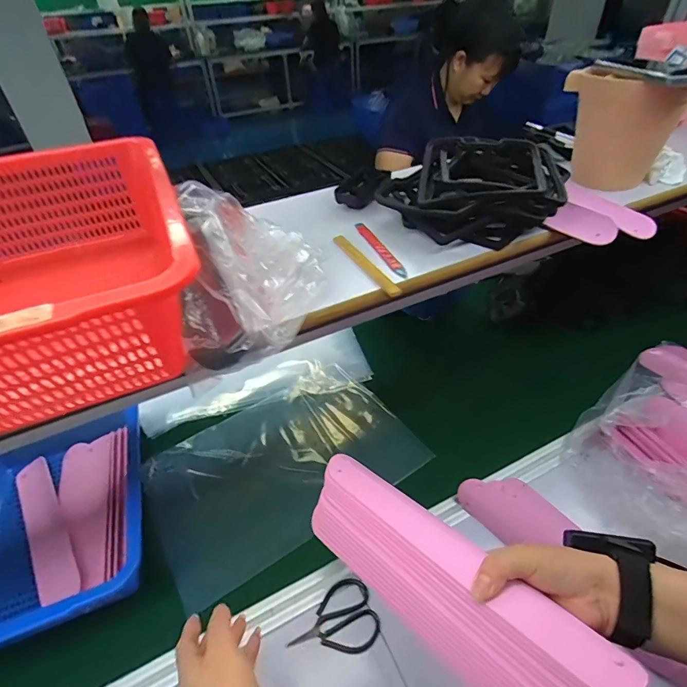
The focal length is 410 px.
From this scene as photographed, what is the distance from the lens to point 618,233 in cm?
51.0

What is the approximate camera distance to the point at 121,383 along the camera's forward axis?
33.7 cm

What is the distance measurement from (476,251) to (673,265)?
106.7 centimetres

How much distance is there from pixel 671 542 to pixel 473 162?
57.5cm

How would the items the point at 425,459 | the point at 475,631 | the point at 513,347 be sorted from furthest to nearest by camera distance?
the point at 513,347 → the point at 425,459 → the point at 475,631

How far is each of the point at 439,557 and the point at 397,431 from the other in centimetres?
41.2

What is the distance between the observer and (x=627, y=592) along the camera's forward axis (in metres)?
0.321

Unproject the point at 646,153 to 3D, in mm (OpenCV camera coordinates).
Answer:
(490, -308, 665)

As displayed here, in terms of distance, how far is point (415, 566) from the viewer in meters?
0.362

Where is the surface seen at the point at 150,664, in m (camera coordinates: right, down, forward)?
(-0.243, 0.404, 0.517)

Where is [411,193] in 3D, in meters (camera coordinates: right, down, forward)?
(0.097, -0.213, 0.583)

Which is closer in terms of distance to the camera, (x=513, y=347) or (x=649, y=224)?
(x=649, y=224)

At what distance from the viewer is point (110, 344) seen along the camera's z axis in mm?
300

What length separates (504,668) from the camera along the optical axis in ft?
0.998

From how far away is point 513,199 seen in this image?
0.480 meters

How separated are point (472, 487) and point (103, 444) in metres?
0.652

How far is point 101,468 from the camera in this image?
0.717 metres

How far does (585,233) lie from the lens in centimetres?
52.0

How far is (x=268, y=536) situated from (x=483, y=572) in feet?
1.311

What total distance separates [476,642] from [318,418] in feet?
1.638

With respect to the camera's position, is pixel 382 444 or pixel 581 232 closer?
pixel 581 232

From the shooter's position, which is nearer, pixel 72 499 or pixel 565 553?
pixel 565 553

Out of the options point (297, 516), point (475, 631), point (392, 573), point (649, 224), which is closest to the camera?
point (475, 631)
